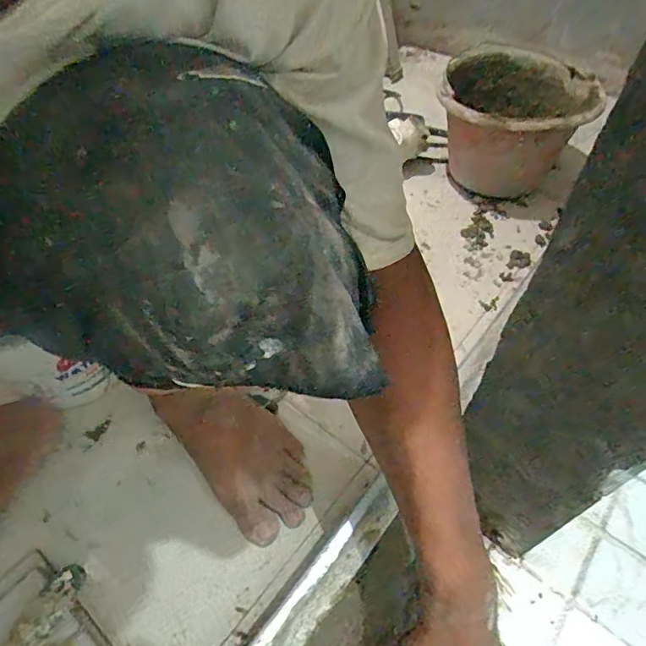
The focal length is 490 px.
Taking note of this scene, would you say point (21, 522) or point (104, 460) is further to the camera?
point (104, 460)

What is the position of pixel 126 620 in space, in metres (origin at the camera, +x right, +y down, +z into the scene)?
(-0.197, 0.297, 0.487)

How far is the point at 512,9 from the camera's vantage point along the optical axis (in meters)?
0.92

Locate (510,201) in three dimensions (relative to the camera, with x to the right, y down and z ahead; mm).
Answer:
(322, -208, 837)

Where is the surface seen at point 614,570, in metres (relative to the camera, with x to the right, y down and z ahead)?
(0.290, 0.246, 0.486)

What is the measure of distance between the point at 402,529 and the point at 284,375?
345 millimetres

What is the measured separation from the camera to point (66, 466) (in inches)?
22.40

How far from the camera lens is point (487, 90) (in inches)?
34.33

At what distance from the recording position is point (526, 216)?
2.734 feet

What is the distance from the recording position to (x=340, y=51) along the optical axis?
0.699 feet

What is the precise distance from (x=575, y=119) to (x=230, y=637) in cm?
82.7

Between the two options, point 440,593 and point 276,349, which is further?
point 440,593

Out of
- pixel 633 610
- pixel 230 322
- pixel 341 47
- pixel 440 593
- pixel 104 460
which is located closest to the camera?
pixel 230 322

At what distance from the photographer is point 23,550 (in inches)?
20.17

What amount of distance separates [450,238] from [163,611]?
2.115 ft

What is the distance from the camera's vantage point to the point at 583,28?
857 mm

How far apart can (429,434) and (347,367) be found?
0.17 metres

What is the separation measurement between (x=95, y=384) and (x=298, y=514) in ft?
0.97

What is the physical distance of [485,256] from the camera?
0.76 m

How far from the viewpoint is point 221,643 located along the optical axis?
0.47 metres

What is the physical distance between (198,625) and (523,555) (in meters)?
0.33

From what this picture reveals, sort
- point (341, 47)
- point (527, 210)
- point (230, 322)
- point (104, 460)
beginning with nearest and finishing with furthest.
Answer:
point (230, 322), point (341, 47), point (104, 460), point (527, 210)
